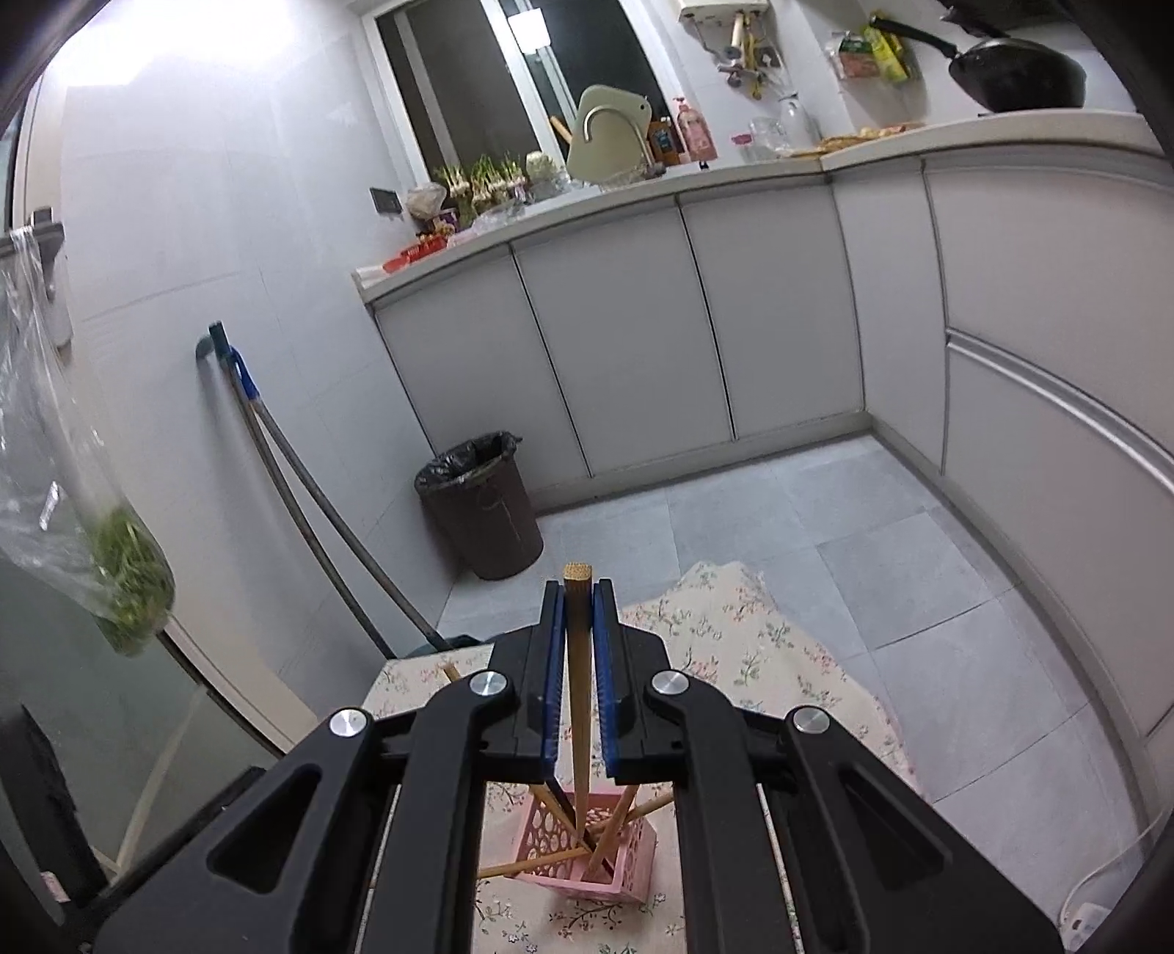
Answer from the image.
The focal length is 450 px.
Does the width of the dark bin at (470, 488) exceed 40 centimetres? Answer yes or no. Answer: no
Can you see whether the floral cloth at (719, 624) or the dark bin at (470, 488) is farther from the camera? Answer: the dark bin
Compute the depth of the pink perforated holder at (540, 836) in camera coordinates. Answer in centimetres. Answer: 24.5 centimetres
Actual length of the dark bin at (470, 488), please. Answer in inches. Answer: 14.1 inches
